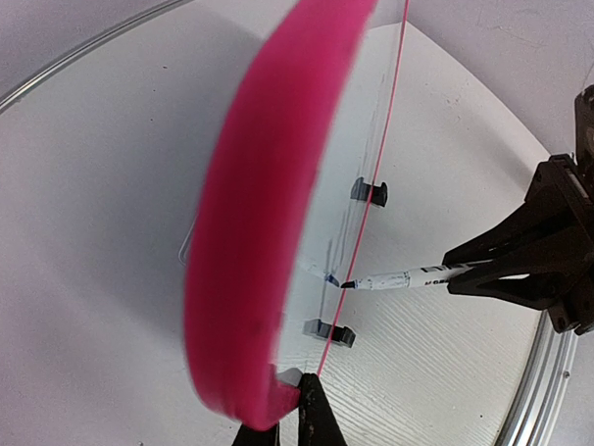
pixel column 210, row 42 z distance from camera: 40 cm
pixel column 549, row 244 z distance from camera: 14 cm
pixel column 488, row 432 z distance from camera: 30 cm
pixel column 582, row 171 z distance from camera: 13 cm
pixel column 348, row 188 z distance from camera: 36 cm
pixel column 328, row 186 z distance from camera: 35 cm
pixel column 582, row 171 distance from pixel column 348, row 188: 25 cm
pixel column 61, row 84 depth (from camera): 31 cm
